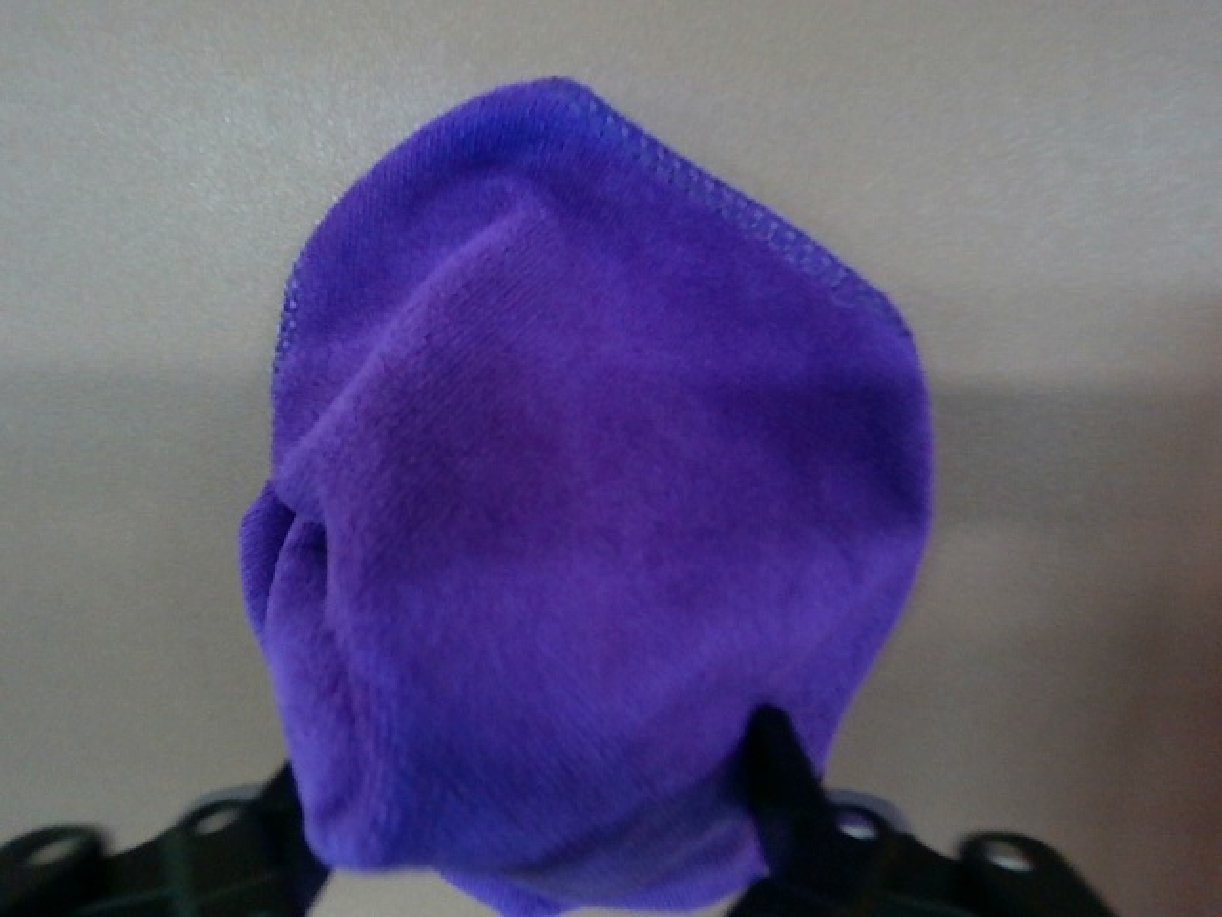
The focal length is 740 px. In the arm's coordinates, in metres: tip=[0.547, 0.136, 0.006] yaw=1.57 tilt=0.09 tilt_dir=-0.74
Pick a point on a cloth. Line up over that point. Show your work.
Cloth: at (592, 505)
Spot straight below the gripper: (567, 730)
Error right in the image ≈ 0.009 m
Error up in the image ≈ 0.058 m
Image right, in the arm's axes = (cos(yaw), sin(yaw)) = (cos(1.57), sin(1.57)) = (0.001, 1.000)
Image up, in the arm's axes = (-sin(yaw), cos(yaw)) = (-1.000, 0.001)
Move = error right × image right + error up × image up = 0.009 × (0.001, 1.000) + 0.058 × (-1.000, 0.001) = (-0.058, 0.009) m
New position = tip + move = (0.547, 0.136) + (-0.058, 0.009) = (0.489, 0.145) m
Length of the move = √((-0.058)² + 0.009²) = 0.059 m
Lined up before moving (within 0.02 m)? 0.059 ≥ 0.02, so no
